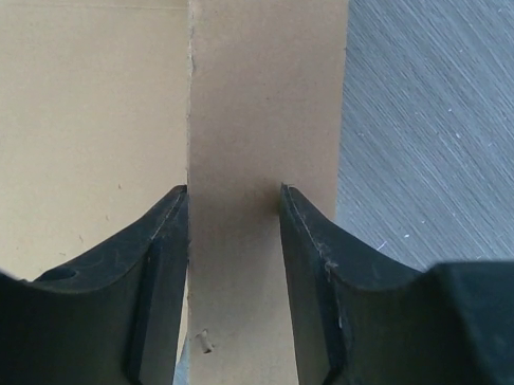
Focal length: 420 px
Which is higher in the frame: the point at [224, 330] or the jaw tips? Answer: In the frame, the jaw tips appear higher than the point at [224, 330].
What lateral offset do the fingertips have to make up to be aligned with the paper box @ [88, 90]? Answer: Laterally, the paper box @ [88, 90] lies away from the gripper tips by 120 mm left.
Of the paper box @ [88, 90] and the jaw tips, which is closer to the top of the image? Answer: The paper box @ [88, 90] is closer to the top edge than the jaw tips.
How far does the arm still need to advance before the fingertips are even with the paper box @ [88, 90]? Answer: Only counting the approach direction, the paper box @ [88, 90] is forward of the fingertip plane by 166 mm.
